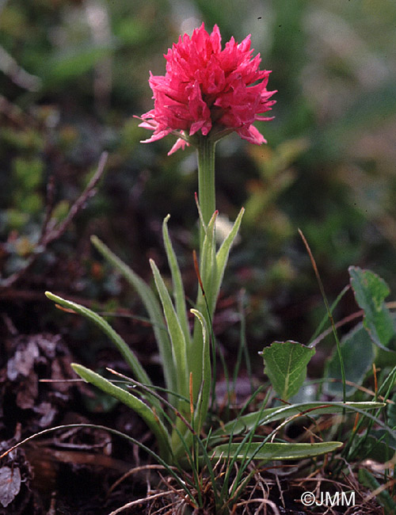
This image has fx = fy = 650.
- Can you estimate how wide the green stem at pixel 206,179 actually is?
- 0.3cm
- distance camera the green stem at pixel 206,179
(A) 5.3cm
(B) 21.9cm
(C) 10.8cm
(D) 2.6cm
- C
